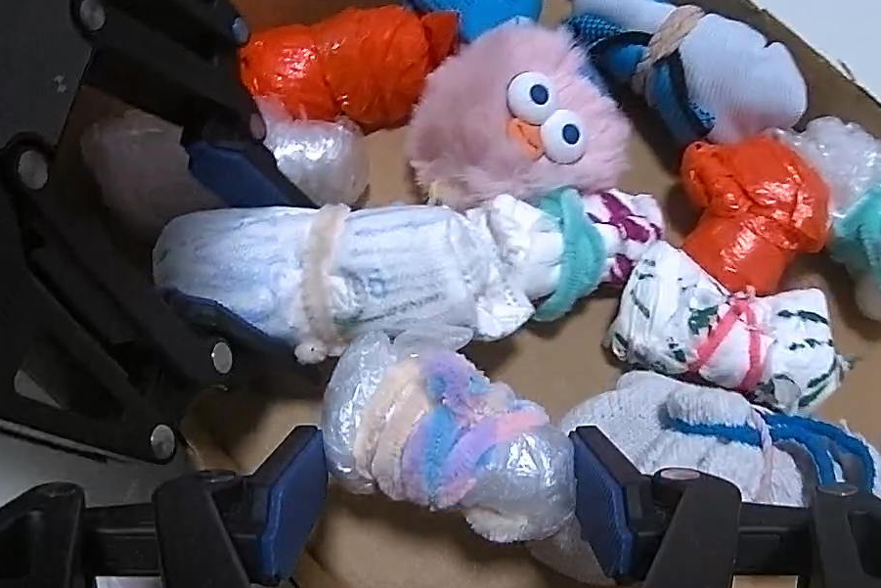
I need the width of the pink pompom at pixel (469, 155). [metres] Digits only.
0.062
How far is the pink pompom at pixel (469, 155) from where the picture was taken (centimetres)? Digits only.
20.5
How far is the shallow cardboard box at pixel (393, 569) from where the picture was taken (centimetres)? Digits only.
18.1
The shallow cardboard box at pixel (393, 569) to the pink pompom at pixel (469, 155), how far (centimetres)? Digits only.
11.6
